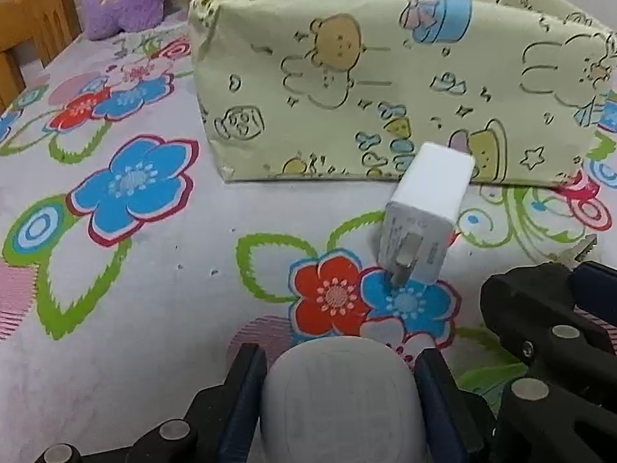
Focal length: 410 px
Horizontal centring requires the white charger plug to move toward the left.
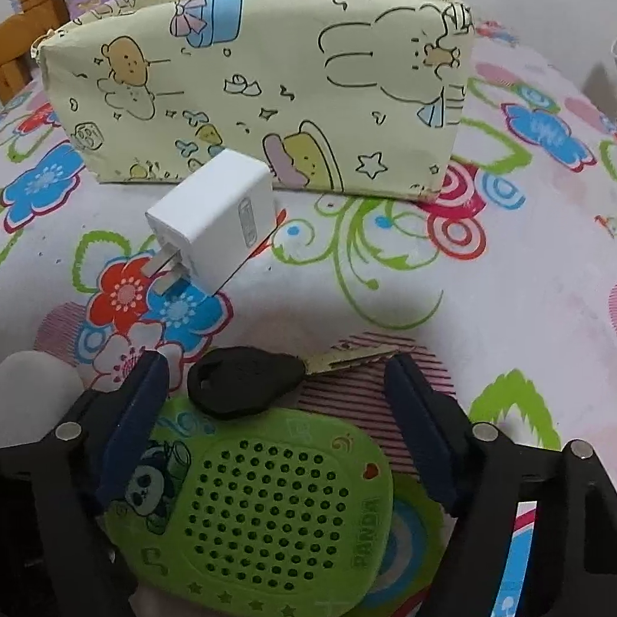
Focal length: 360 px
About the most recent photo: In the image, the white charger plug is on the left.
